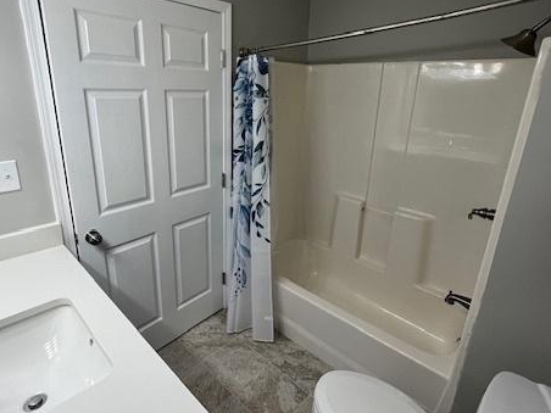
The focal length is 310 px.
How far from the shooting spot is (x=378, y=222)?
82.5 inches

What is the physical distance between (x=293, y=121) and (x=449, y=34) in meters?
1.02

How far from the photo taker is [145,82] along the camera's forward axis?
52.1 inches

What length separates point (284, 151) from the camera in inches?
85.7

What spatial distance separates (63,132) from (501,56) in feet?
6.76

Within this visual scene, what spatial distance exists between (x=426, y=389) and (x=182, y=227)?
1397 millimetres

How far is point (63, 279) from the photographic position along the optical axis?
1085 mm

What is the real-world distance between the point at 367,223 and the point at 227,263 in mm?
987

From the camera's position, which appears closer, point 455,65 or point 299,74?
point 455,65

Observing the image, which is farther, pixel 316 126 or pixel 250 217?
pixel 316 126

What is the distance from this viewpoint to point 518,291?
3.15ft

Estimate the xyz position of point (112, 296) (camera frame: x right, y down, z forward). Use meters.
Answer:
(-0.82, 0.44, 1.54)

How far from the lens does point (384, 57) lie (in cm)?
186

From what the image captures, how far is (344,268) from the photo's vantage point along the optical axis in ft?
7.54

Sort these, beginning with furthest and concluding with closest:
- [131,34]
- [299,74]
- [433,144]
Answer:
[299,74] → [433,144] → [131,34]

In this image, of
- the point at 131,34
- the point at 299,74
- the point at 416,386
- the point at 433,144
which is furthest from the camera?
the point at 299,74

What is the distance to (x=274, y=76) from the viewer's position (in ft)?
6.11

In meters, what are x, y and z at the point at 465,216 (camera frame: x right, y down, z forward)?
(1.04, 0.04, 1.76)

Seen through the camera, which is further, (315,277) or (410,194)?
(315,277)

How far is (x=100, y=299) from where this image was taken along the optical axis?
1006 millimetres

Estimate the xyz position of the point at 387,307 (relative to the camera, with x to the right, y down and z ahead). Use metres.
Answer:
(0.72, 0.65, 2.11)

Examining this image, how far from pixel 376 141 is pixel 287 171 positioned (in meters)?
0.64

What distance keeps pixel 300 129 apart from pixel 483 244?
4.32 feet
